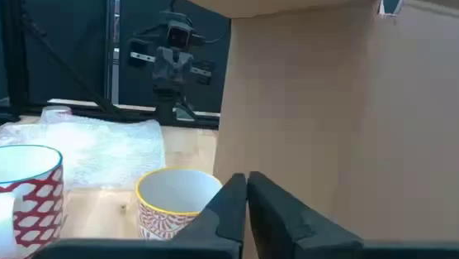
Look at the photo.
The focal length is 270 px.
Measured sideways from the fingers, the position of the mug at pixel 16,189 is 19.6 cm to the left.
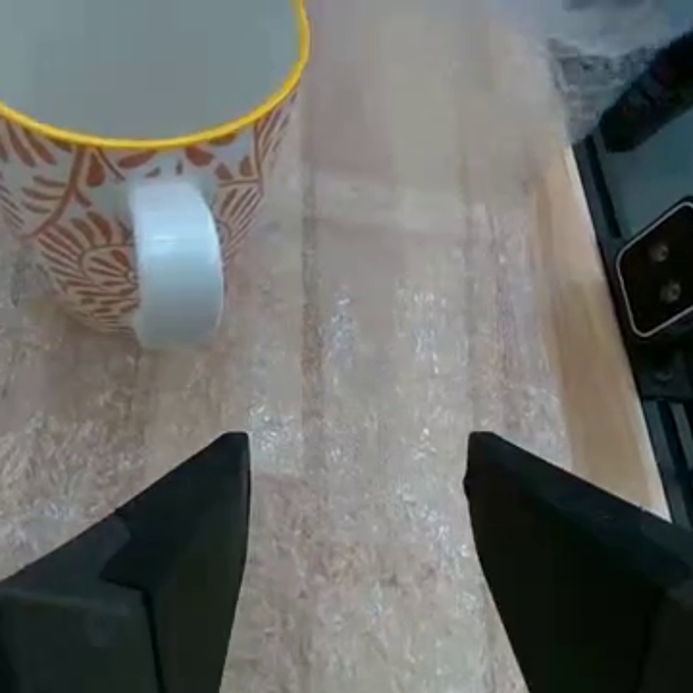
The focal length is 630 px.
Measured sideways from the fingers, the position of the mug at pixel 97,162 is 5.2 cm to the left.
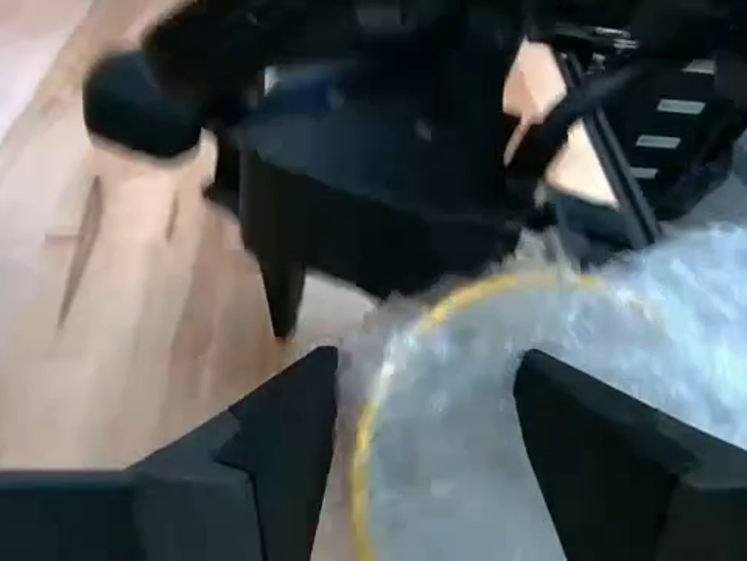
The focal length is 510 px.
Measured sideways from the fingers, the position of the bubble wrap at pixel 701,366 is 5.9 cm to the right.
